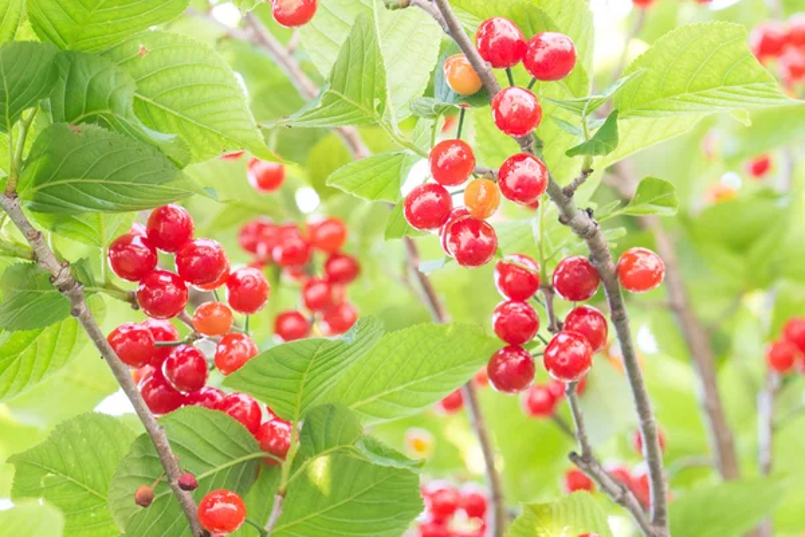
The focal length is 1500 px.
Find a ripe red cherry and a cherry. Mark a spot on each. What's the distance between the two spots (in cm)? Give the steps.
Ripe red cherry: pixel (163, 294), depth ≈ 38.0 cm
Cherry: pixel (523, 179), depth ≈ 36.0 cm
Offset across the image ≈ 9.4 cm
Depth offset = 38.0 − 36.0 = 2.0 cm
Total distance = √(offset across the image² + depth offset²) = √(9.4² + 2.0²) = 9.6 cm
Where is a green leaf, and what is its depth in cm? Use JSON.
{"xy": [98, 173], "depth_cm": 35.0}
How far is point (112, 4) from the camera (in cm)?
34.8
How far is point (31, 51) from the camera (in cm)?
33.7
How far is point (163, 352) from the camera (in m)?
0.40
